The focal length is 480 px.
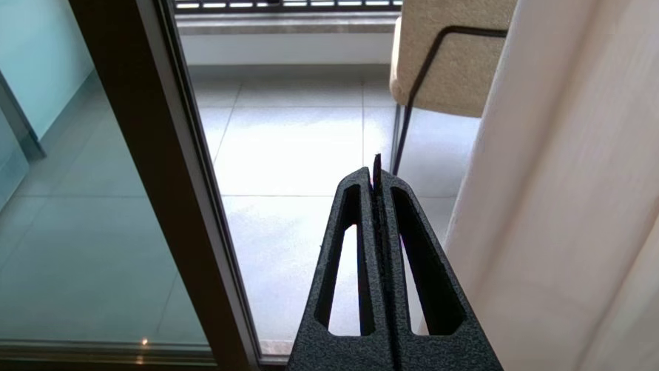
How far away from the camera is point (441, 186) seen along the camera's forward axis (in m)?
1.806

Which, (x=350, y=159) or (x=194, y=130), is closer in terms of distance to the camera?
(x=194, y=130)

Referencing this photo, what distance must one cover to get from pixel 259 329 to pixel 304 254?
29.8 centimetres

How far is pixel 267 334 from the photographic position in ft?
4.487

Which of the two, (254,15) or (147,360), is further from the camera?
(254,15)

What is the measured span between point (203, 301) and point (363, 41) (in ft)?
5.444

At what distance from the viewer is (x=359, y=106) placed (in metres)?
2.185

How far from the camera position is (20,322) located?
1.126 metres

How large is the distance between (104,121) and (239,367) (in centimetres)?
73.3

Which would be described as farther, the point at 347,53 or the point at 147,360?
the point at 347,53

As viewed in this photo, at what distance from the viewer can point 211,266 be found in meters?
0.892

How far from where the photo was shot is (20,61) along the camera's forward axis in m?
0.634

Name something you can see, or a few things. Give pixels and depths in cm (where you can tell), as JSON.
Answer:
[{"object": "curtains", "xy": [635, 198]}, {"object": "beige chair", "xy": [450, 35], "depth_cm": 132.4}]

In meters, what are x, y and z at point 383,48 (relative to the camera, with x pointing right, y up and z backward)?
(0.252, 0.644, -2.312)

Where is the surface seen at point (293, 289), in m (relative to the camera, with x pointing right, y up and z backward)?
(-0.115, -0.326, -1.475)

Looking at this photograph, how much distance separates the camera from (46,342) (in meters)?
1.201

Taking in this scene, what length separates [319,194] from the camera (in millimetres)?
1778

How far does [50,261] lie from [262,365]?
1.905ft
